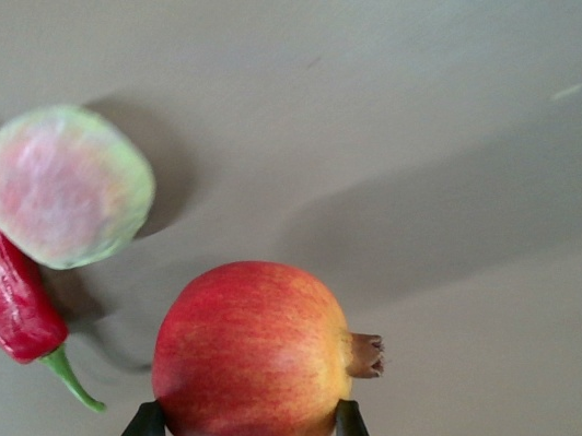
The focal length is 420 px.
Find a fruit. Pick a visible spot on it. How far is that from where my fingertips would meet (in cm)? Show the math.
Where the fingertips would meet: pixel (249, 417), depth ≈ 16.4 cm
Fruit: pixel (258, 355), depth ≈ 13.5 cm
Forward = object depth − fingertip depth = 13.5 − 16.4 = -2.9 cm
Right of the fingertips ≈ 0.5 cm
Down from the fingertips ≈ -3.1 cm
Total distance = √(forward² + right² + down²) = √((-2.9)² + 0.5² + (-3.1)²) = 4.3 cm
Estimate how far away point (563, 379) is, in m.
0.273
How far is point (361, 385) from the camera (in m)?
0.281
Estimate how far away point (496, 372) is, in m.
0.273
